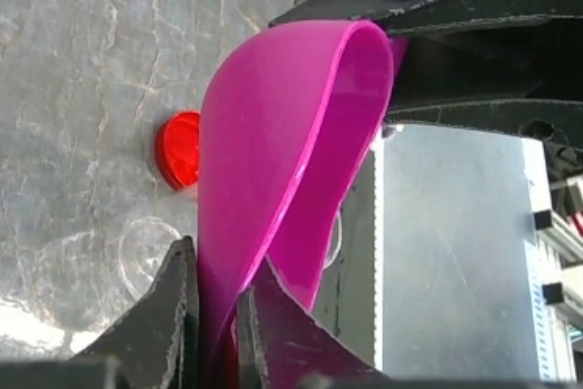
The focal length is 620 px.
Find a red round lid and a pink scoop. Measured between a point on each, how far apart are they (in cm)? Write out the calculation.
Red round lid: pixel (179, 134), depth: about 43.9 cm
Pink scoop: pixel (293, 107), depth: about 13.2 cm
Offset in the image plane: about 5.1 cm
Depth offset = 43.9 - 13.2 = 30.7 cm
Straight-line distance = sqrt(offset in the image plane^2 + depth offset^2) = sqrt(5.1^2 + 30.7^2) = 31.1 cm
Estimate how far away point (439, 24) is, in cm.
17.8
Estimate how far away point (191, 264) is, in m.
0.129
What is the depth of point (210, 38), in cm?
51.0
